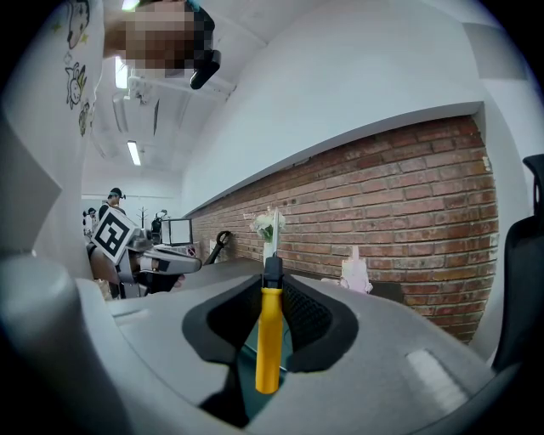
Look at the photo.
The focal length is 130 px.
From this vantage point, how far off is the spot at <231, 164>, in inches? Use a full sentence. Relative to the camera, the spot at <231, 164> sits at a depth of 44.3 inches.
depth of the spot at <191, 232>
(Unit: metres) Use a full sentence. From where the picture was taken, the spot at <191, 232> is about 2.041 metres away.
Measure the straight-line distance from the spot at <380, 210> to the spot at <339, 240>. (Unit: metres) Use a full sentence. Between the spot at <380, 210> and the spot at <339, 240>, the distance is 0.242 metres.
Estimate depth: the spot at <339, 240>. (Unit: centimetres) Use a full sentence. The spot at <339, 240> has a depth from the camera of 59.6 centimetres.
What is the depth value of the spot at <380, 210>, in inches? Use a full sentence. Measured from the camera, the spot at <380, 210> is 18.2 inches away.
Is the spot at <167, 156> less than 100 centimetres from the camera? no
